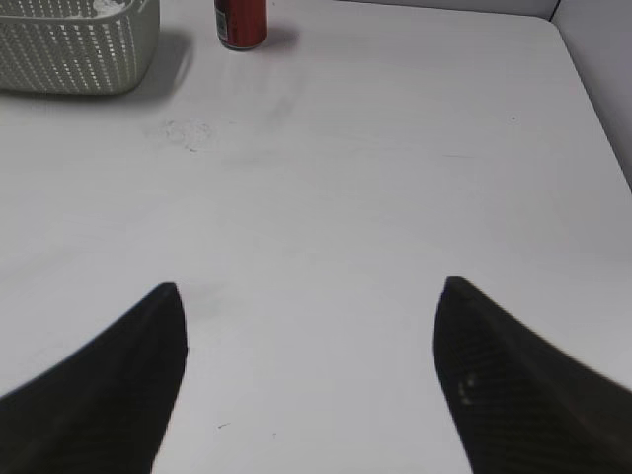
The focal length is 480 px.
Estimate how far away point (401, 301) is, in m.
0.36
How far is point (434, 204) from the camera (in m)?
0.42
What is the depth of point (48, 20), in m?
0.40
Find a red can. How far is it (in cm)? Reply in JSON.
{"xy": [242, 29], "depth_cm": 52.7}
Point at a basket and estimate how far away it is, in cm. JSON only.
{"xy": [53, 53], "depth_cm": 42.7}
